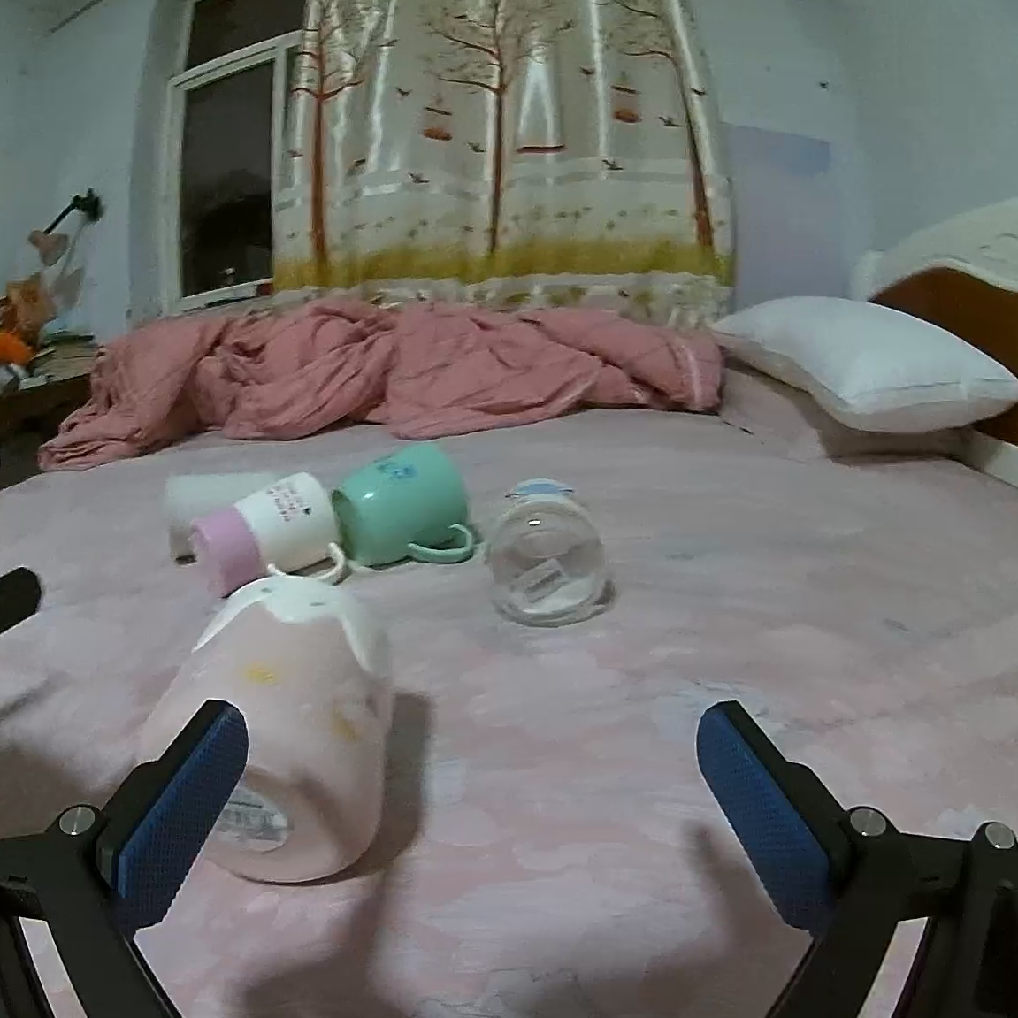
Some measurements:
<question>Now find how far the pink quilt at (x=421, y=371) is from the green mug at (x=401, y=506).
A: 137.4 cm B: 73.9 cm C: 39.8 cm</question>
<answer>B: 73.9 cm</answer>
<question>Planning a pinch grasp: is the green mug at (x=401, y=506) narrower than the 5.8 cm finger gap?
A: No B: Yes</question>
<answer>A: No</answer>
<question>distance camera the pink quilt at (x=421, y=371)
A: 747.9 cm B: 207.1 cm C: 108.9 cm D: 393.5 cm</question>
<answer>C: 108.9 cm</answer>
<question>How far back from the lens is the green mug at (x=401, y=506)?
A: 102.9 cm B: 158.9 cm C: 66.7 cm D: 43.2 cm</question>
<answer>D: 43.2 cm</answer>
